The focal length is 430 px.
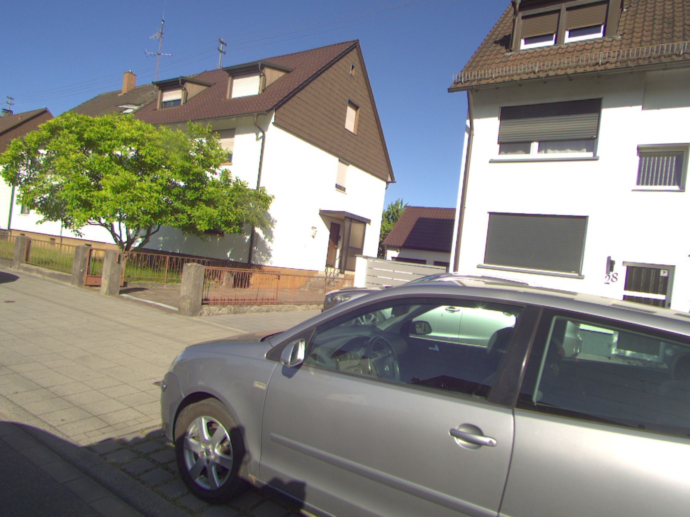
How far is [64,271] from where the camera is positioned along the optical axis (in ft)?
40.6

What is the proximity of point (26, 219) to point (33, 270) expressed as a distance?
18.3m

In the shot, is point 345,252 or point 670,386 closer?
point 670,386

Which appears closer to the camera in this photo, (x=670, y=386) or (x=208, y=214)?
(x=670, y=386)

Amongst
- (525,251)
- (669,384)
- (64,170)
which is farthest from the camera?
(64,170)

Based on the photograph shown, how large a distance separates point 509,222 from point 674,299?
153 inches

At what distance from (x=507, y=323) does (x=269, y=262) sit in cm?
1483

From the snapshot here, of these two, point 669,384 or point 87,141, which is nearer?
point 669,384

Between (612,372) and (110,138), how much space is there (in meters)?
13.3

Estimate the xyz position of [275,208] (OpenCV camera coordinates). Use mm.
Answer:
(-2641, -1826, 16323)

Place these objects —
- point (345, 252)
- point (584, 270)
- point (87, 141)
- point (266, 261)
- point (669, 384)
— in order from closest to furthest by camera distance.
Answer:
point (669, 384), point (584, 270), point (87, 141), point (266, 261), point (345, 252)

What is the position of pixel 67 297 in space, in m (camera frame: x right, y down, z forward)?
(-6.00, 0.81, 9.35)

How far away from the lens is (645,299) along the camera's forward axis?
30.6ft

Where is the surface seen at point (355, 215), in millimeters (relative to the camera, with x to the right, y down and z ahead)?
(445, -1797, 18452)

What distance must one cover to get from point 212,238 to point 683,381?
54.6 feet

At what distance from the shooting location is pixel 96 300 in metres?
9.32

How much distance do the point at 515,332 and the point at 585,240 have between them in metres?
9.28

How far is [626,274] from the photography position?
9.91 m

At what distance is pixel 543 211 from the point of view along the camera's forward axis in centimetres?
1043

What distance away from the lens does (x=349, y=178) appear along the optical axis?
20.3 meters

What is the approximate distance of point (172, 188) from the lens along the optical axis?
603 inches

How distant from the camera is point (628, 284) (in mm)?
9640

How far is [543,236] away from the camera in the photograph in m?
10.5
